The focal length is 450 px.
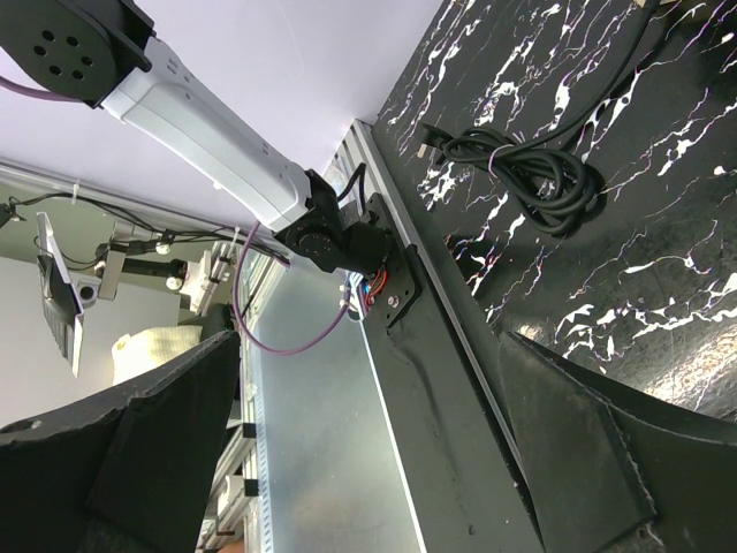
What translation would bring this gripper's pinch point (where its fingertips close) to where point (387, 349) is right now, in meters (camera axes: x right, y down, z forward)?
(0.019, 0.060, 0.374)

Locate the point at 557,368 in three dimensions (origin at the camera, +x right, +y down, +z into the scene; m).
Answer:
(0.044, 0.020, 0.106)

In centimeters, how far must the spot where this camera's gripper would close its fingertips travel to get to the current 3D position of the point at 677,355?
22.0

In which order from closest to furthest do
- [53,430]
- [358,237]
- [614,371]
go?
[53,430] → [614,371] → [358,237]

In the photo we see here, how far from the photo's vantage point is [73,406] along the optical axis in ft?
0.288

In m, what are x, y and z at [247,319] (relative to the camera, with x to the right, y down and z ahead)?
(-0.297, 0.090, 1.062)

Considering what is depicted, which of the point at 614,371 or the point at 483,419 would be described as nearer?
the point at 614,371

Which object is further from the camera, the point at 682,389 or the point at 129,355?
the point at 129,355

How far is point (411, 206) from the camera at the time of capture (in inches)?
22.06

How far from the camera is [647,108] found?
319mm

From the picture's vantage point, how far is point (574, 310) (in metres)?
0.333

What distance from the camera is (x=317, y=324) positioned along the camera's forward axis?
71.2 centimetres

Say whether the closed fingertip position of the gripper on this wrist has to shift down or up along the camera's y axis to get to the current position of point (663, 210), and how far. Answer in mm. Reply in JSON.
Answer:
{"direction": "up", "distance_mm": 66}

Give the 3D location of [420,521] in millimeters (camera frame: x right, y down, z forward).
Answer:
(44, 220, 412)

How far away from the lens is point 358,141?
28.99 inches

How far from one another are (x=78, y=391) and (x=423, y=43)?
82.99 inches

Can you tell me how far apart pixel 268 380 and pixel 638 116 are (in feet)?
2.329

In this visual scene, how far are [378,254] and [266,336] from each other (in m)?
0.443

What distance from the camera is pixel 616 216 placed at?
0.321m

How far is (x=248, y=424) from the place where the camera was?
0.834 m

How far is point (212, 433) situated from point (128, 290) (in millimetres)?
2928

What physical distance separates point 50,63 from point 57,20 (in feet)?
0.101

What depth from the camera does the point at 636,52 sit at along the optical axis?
337mm

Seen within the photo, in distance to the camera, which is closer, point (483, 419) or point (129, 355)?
point (483, 419)

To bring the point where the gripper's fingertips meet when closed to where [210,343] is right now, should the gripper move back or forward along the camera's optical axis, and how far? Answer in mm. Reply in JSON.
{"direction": "back", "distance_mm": 21}

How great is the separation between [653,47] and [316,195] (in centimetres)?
32.0

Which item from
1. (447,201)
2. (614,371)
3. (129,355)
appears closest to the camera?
(614,371)
